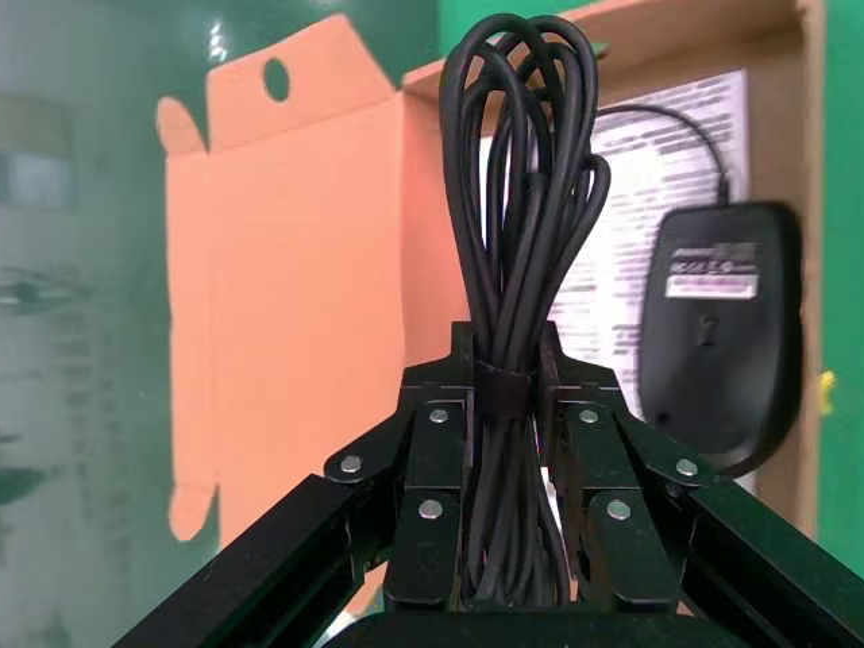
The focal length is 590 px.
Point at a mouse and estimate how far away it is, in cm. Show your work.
Pixel: (720, 338)
Opposite edges: (640, 326), (801, 326)
Size in the image = 801 - 640 = 161 px
Real size ≈ 5.6 cm
Distance = focal length × real size / size in the image = 590 × 5.6 / 161 = 20.5 cm
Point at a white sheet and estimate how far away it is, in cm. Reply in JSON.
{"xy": [655, 164], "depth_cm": 24.2}
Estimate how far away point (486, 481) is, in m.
0.150
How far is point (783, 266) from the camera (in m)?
0.197
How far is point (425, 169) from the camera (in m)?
0.308
